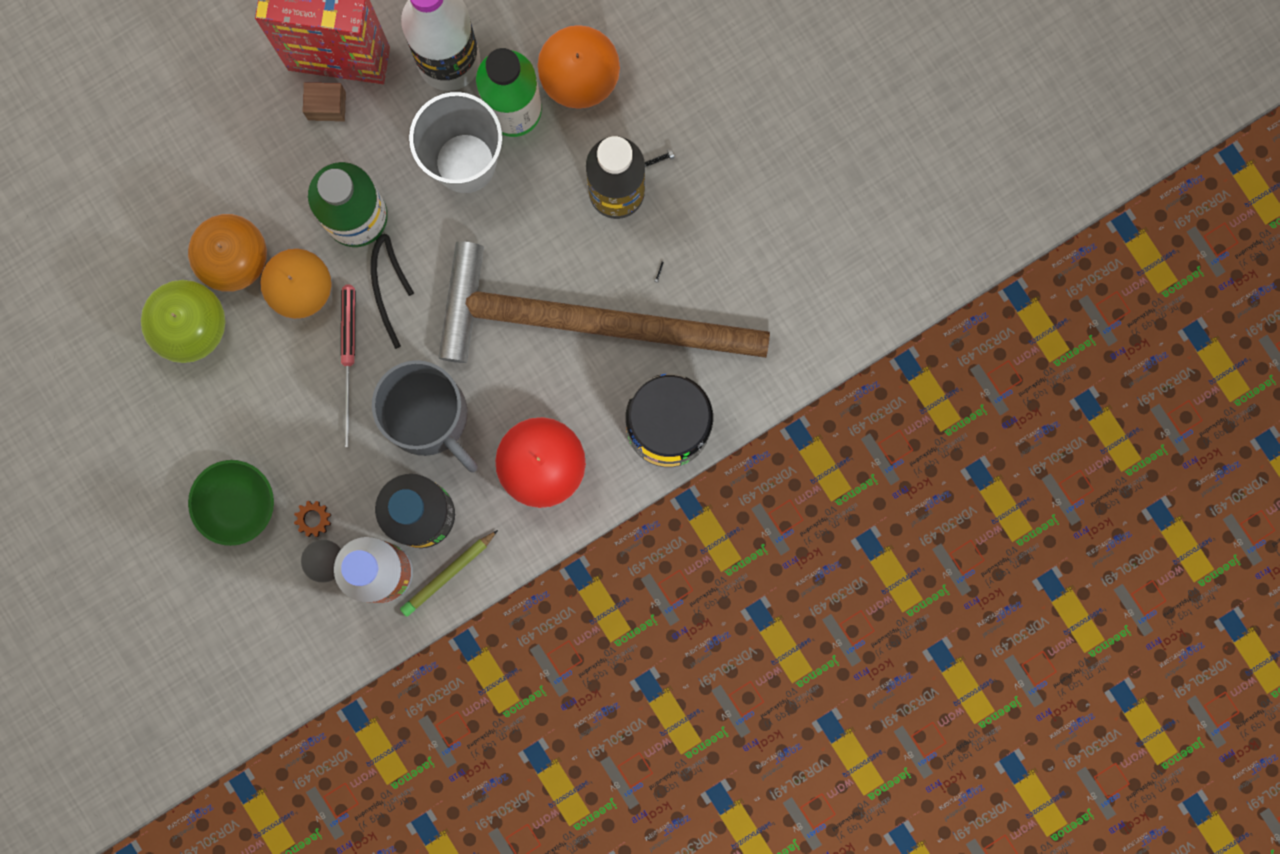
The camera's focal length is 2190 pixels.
I'd like the distance from the camera to the bottle at pixel (373, 570). In m, please. A rough figure will do. 1.9 metres.
If I'm looking through this camera, how far away is the block at pixel (324, 101)? In m, please. A rough figure will do. 2.0 metres.
which one is more distant point (638, 525) or point (1074, 184) Point (638, 525).
Tell me how far into the scene the cup at pixel (457, 141) sits, measured from the camera. In m, please. A rough figure will do. 2.1 metres.
Could you estimate how far the hammer at pixel (572, 317) is from the camera? In m, please. A rough figure will do. 2.0 metres.
